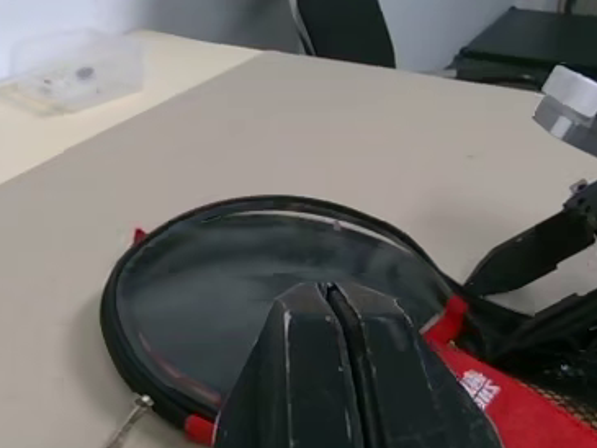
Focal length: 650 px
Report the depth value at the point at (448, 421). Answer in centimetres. About 6.6cm.
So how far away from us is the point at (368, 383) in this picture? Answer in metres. About 0.068m.
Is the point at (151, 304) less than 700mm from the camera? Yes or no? Yes.
